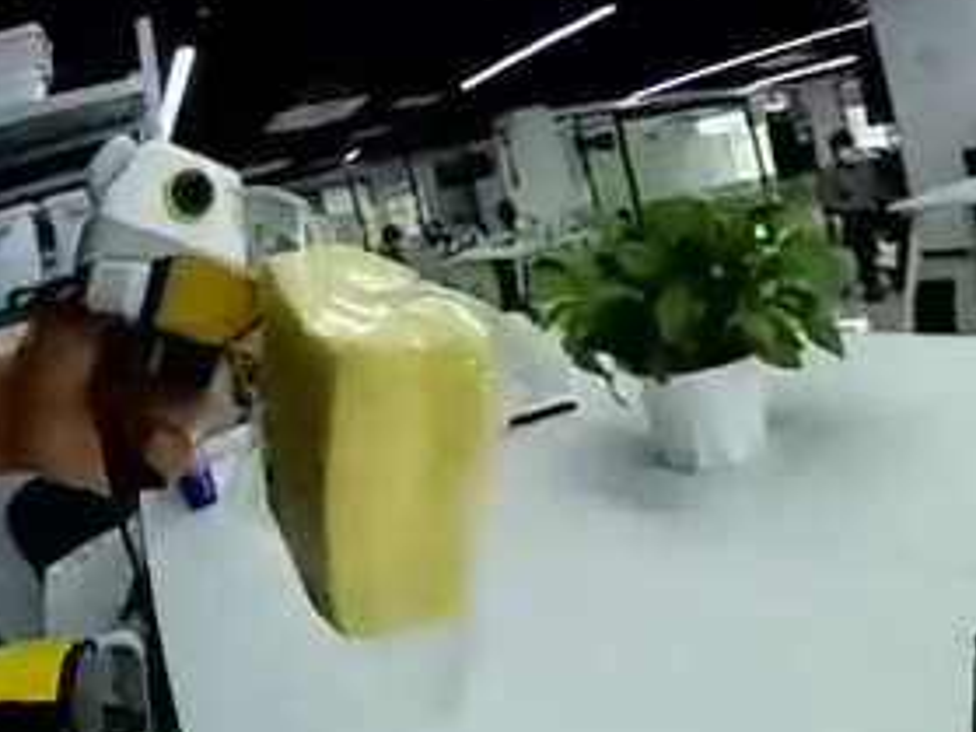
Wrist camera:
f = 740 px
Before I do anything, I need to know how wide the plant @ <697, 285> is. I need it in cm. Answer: 19 centimetres wide.
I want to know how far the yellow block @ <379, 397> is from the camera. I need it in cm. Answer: It's roughly 15 centimetres from the lens.
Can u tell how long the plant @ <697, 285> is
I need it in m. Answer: My estimate is 0.35 metres.
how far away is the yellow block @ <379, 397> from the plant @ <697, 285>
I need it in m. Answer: Roughly 0.66 metres in a straight line.
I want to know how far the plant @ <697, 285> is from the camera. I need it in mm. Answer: Looks like 767 millimetres.
